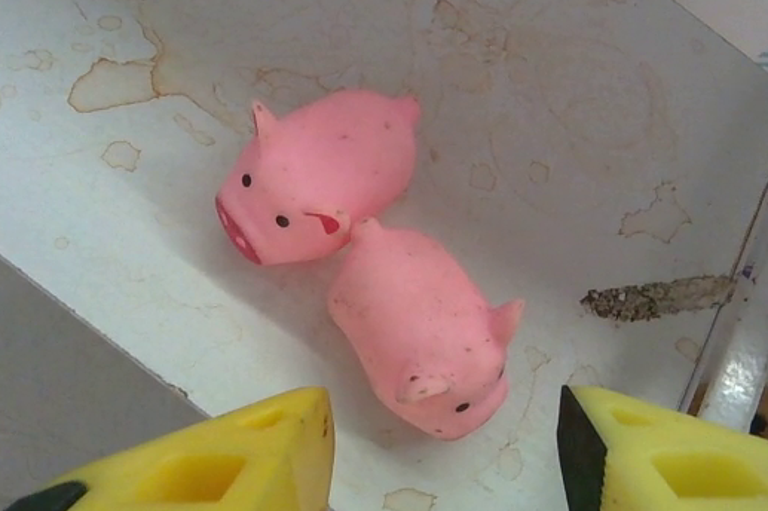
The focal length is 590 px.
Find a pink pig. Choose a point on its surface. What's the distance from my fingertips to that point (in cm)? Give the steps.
Where the fingertips would meet: at (446, 416), depth ≈ 9.3 cm
Pink pig: at (422, 329), depth ≈ 11.5 cm
Forward = object depth - fingertip depth = 11.5 - 9.3 = 2.2 cm
Right of the fingertips ≈ -0.4 cm
Down from the fingertips ≈ -0.9 cm
Straight-line distance = √(forward² + right² + down²) = √(2.2² + (-0.4)² + (-0.9)²) = 2.4 cm
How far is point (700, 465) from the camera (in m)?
0.070
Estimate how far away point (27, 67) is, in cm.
13.7
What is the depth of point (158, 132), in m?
0.140
